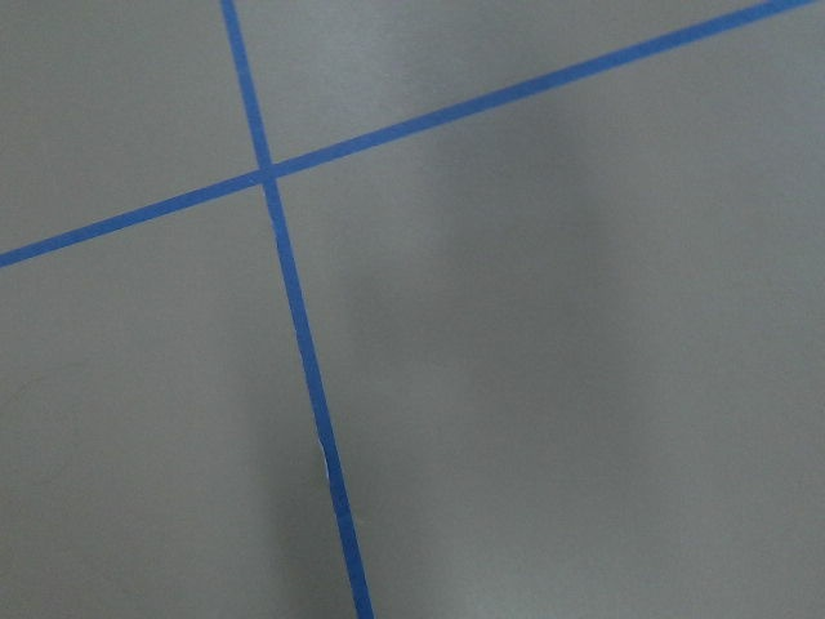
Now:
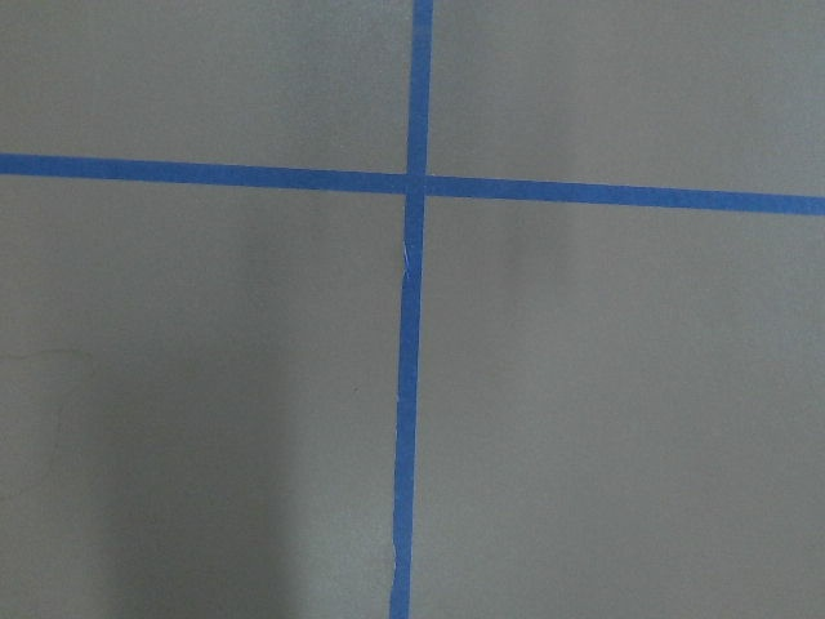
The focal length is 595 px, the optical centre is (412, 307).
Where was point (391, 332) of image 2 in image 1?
[281, 285]
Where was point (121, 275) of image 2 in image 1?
[94, 304]
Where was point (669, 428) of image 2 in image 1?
[523, 291]
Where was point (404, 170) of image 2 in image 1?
[256, 167]
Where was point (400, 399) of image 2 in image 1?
[300, 332]
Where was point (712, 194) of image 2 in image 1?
[499, 98]
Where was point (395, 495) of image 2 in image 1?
[315, 408]
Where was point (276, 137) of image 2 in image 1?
[171, 178]
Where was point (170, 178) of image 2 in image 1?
[112, 229]
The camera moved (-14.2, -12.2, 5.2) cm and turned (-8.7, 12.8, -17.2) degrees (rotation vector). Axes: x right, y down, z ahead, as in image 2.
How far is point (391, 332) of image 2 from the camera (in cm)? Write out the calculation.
In image 1: (281, 285)
Lens distortion: small
Corrected for the turn = (281, 285) rotated by (8.7, -12.8, 17.2) degrees = (157, 126)
Disparity in x = 157 - 391 = -234 px
Pixels from centre = 157 - 412 = -255 px
Depth = (focal length · move right - pixels from centre · move ahead) / disparity = (595 · (-14.2) - (-255) · 5.2) / (-234) = (-8449 - (-1326)) / (-234) = -7123 / (-234) = 30.4 cm
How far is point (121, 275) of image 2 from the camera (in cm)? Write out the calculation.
In image 1: (94, 304)
Lens distortion: small
Corrected for the turn = (94, 304) rotated by (8.7, -12.8, 17.2) degrees = (-80, 70)
Disparity in y = 70 - 275 = -205 px
Pixels from centre = 70 - 307 = -237 px
Depth = (focal length · move down - pixels from centre · move ahead) / disparity = (595 · (-12.2) - (-237) · 5.2) / (-205) = (-7259 - (-1232.4)) / (-205) = -6026.6 / (-205) = 29.4 cm
